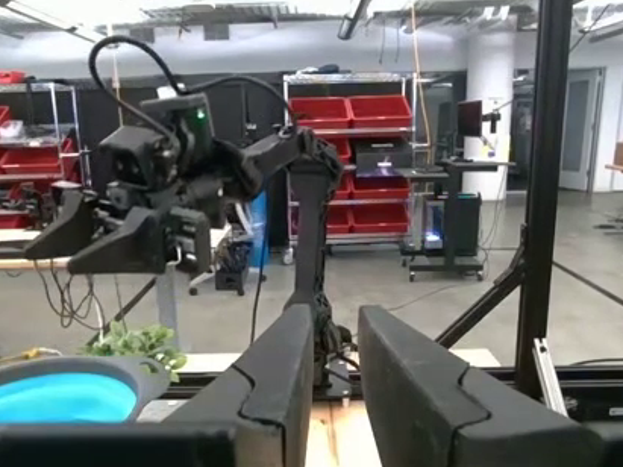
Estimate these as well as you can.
Let me know the depth of point (441, 314).
A: 173 cm
B: 349 cm

B

Tell me the distance from the camera to point (408, 161).
A: 455 cm
B: 883 cm

A

What depth does the camera see point (341, 463) at?
A: 17 cm
B: 9 cm
C: 34 cm
D: 67 cm

D

How far is point (575, 310) from where the picture was taken?
A: 640 cm
B: 342 cm

B

